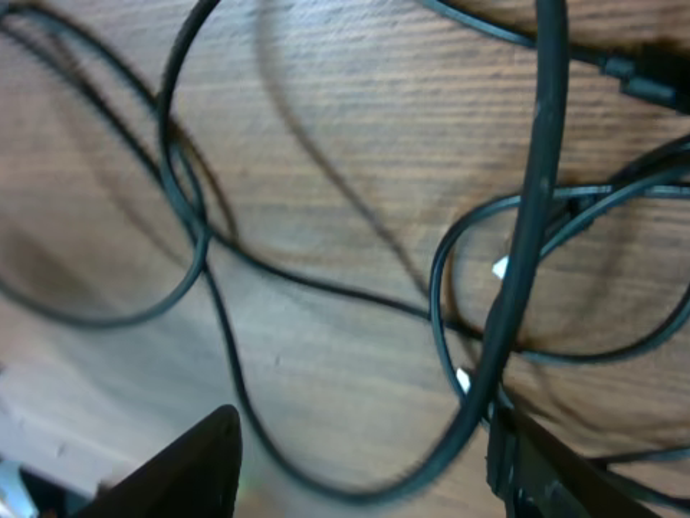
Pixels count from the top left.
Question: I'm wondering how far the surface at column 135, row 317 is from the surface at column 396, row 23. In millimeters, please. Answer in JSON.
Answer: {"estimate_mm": 203}

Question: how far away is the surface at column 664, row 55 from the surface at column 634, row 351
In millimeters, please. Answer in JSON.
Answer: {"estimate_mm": 81}

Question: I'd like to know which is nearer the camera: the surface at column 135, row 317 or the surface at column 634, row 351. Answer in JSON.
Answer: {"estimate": "surface at column 634, row 351"}

